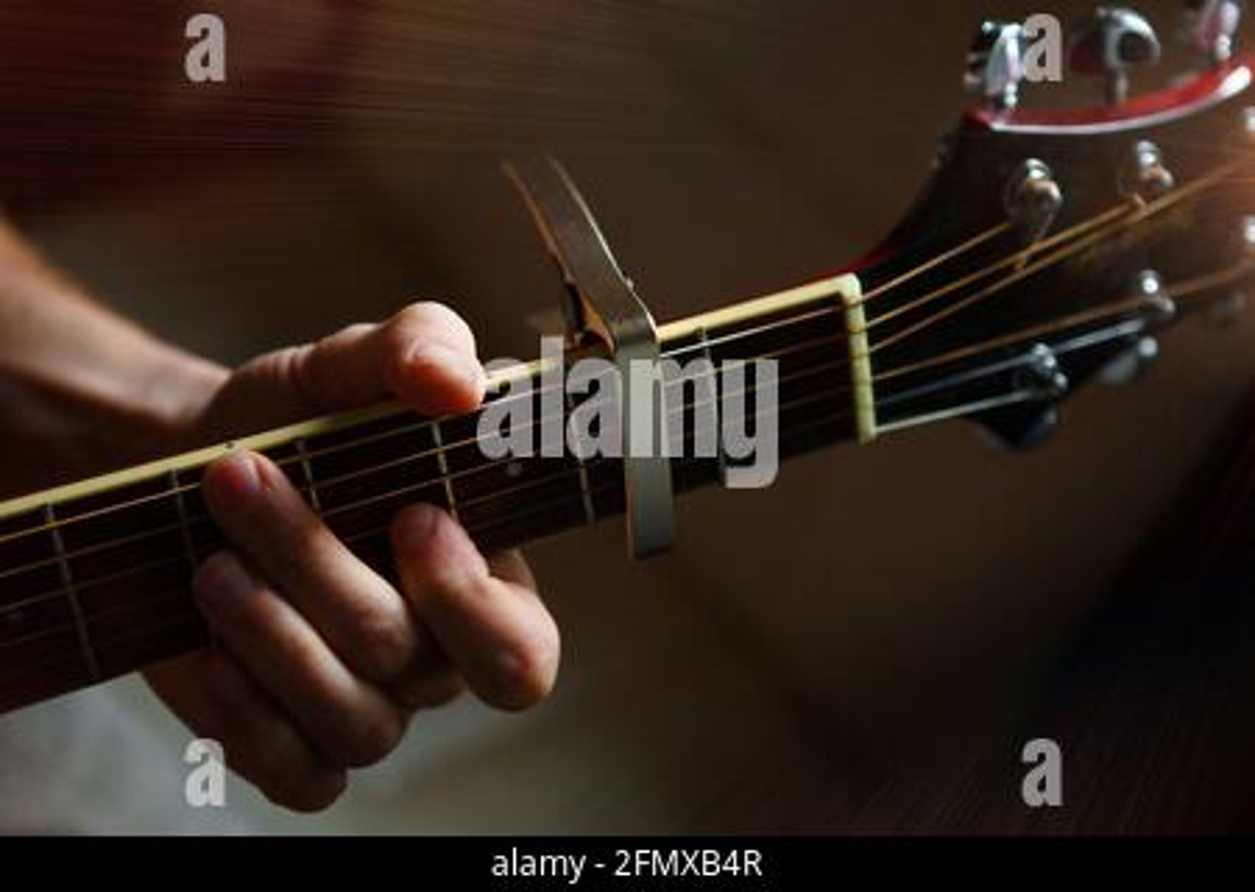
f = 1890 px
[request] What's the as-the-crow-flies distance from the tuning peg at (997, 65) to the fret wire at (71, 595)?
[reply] 27.8 centimetres
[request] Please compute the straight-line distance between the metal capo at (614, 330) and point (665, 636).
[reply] 22.5 centimetres
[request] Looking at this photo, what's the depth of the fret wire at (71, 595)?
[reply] 48.1 centimetres
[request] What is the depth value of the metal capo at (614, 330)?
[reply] 47.2 centimetres
